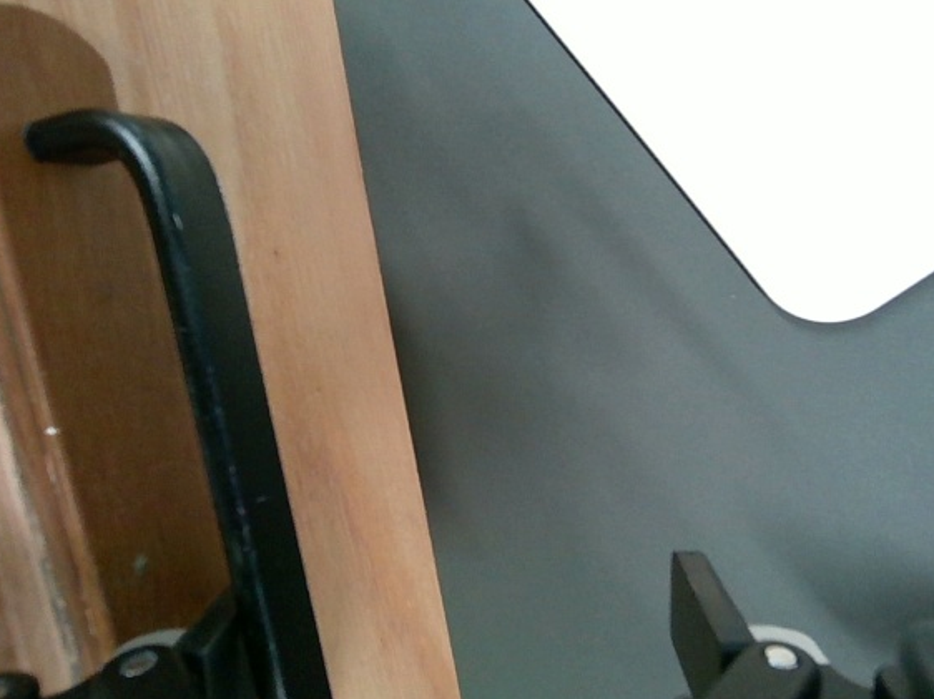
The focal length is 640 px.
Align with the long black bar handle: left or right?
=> left
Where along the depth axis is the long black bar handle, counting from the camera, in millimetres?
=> 108 mm
